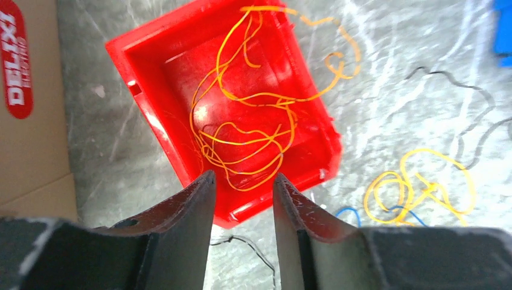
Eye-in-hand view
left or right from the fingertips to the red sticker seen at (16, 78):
Left.
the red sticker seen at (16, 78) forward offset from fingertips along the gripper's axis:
6.7cm.
